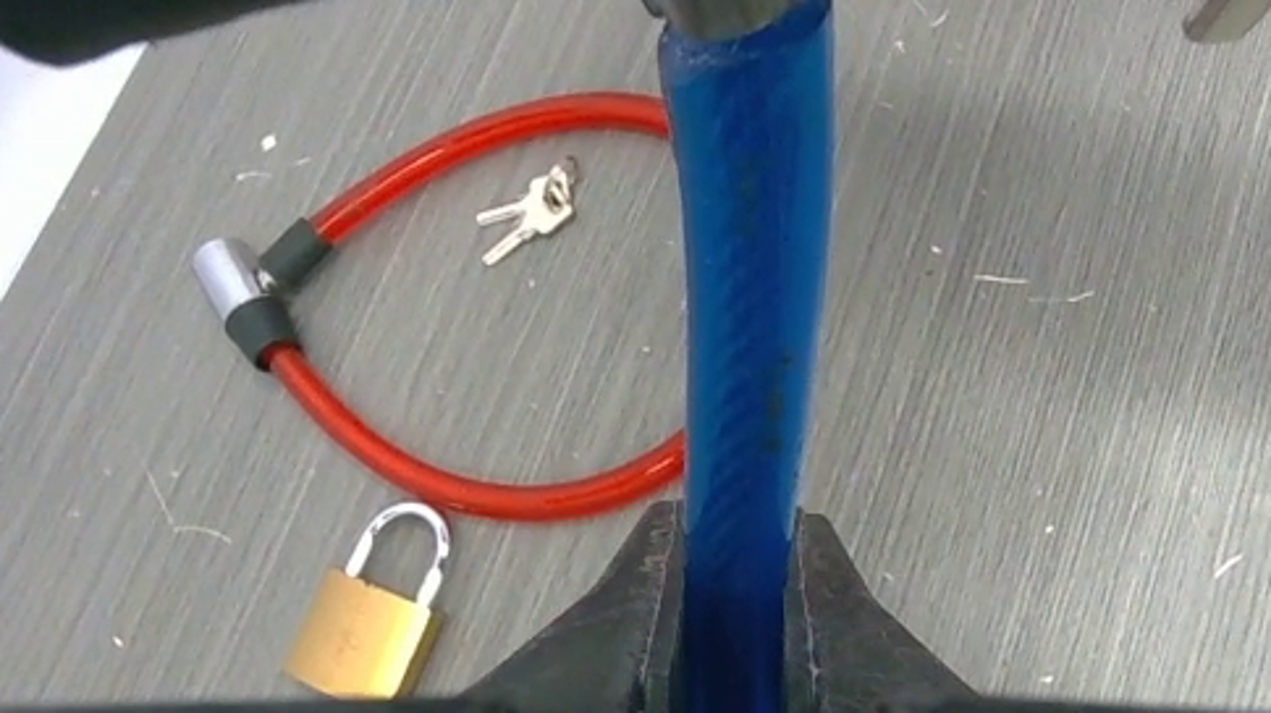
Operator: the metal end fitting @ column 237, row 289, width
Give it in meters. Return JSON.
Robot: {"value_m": 0.025}
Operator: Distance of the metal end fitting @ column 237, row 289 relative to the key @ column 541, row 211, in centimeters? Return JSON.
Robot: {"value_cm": 12.5}
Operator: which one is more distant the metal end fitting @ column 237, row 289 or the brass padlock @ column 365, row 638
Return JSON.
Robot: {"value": "metal end fitting"}
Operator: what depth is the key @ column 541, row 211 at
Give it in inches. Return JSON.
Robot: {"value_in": 15.8}
